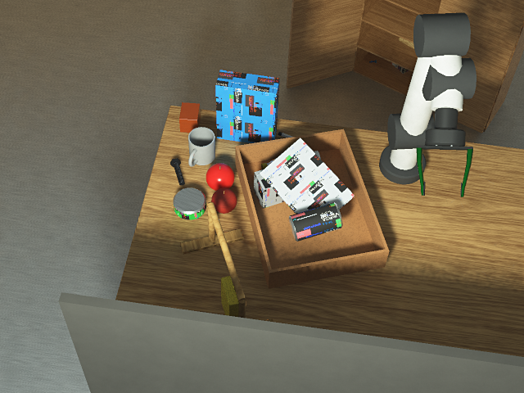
Question: Depth estimate for the mug at pixel column 201, row 146, please. In feet, please. Round it. Just the number.
Answer: 7

Question: Estimate how far from the lens the box at pixel column 189, row 116 is. In feet, please. Round it. Just the number.
Answer: 7

Question: Between the surface at column 440, row 33 and the mug at pixel column 201, row 146, how far is it? In feet, please. Round it. Just the number.
Answer: 2

Question: What distance separates the can at pixel column 315, row 221 from the camera? In feet, please. Round it. Just the number.
Answer: 7

Question: closest to cam between the surface at column 304, row 193 and the surface at column 440, row 33?
Answer: surface at column 440, row 33

